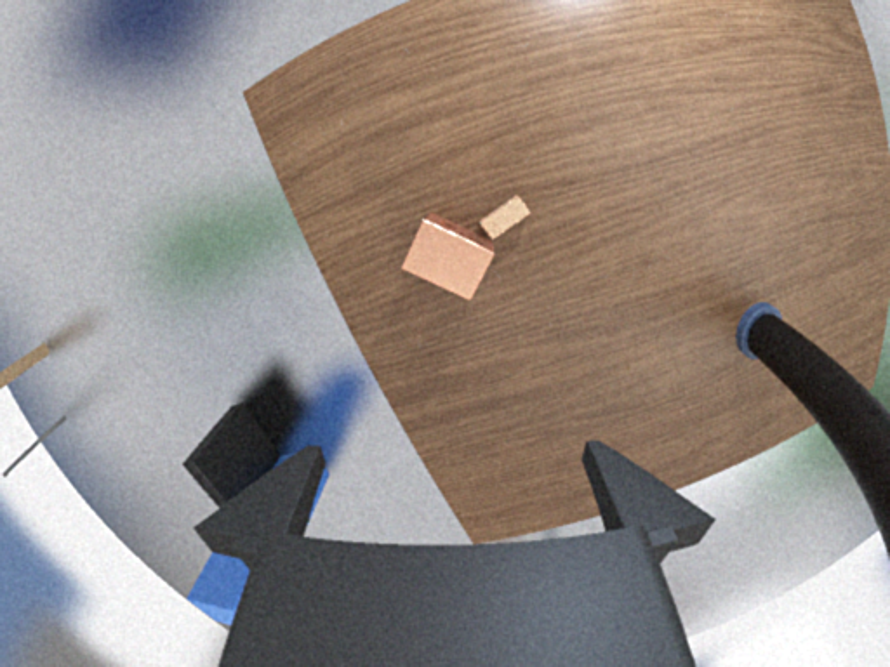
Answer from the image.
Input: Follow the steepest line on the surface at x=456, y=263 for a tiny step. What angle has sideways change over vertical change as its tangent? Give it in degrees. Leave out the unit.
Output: 90
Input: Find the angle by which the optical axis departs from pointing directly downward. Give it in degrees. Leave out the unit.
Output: 25
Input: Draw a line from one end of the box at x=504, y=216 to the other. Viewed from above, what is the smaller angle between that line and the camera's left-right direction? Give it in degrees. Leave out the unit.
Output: 38
